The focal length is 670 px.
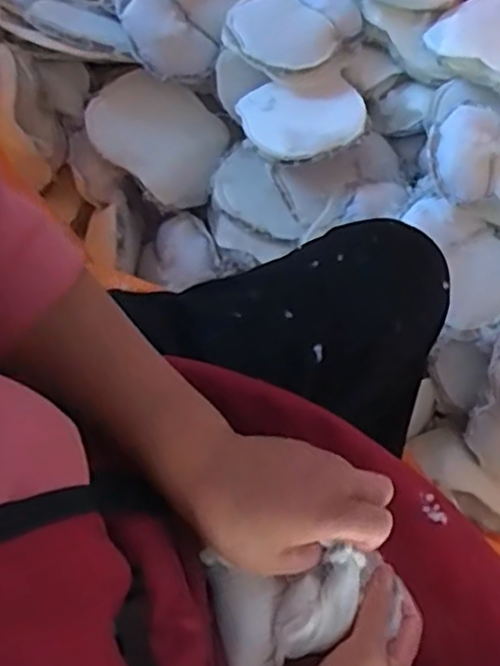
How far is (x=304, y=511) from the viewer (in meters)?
0.40

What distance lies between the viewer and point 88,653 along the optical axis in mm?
264

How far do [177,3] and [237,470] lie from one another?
25.42 inches

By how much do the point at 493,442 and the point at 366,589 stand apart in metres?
0.36

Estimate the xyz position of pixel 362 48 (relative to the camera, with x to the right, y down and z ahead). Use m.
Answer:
(0.151, -0.371, 0.834)

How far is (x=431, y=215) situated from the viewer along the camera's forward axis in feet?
2.50

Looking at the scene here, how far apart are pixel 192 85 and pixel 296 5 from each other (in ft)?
0.54

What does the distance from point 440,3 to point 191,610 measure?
0.74 meters

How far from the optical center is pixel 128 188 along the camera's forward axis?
0.90m

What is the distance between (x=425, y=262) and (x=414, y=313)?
0.147 ft

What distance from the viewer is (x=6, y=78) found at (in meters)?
0.84

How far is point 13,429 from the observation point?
30.2cm

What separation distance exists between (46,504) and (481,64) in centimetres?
68.1

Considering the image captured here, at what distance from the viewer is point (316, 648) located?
1.388ft

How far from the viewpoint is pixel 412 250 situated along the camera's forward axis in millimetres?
558

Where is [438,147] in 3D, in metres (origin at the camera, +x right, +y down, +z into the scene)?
(0.223, -0.219, 0.742)

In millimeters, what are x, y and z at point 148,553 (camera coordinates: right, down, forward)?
(-47, 114, 375)

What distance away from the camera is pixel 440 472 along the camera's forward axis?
0.77 meters
